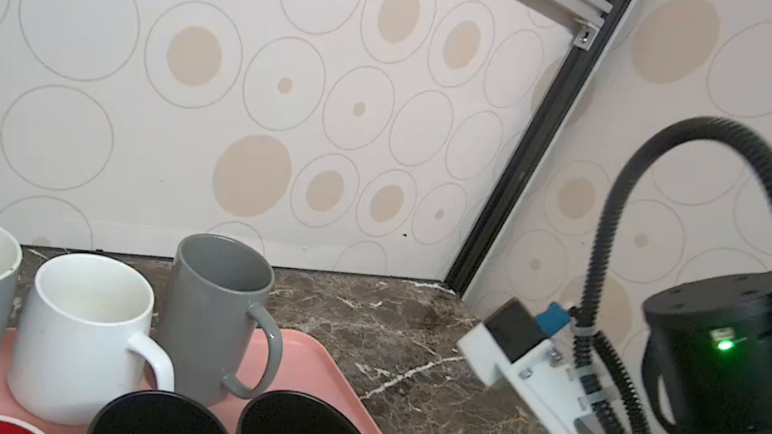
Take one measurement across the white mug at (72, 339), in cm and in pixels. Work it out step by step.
Physical span ≈ 9.5 cm
Opposite edges: (12, 355), (150, 320)
Span in pixels = sqrt((150 - 12)^2 + (355 - 320)^2) = 142 px
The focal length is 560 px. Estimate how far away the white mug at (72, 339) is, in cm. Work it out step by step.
Depth = focal length * physical span / span in pixels = 560 * 9.5 / 142 = 37.5 cm
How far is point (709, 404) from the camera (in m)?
0.24
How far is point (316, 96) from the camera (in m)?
0.67
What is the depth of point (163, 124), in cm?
60.3
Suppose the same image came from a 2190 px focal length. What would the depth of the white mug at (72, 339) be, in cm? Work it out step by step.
Depth = focal length * physical span / span in pixels = 2190 * 9.5 / 142 = 146.5 cm
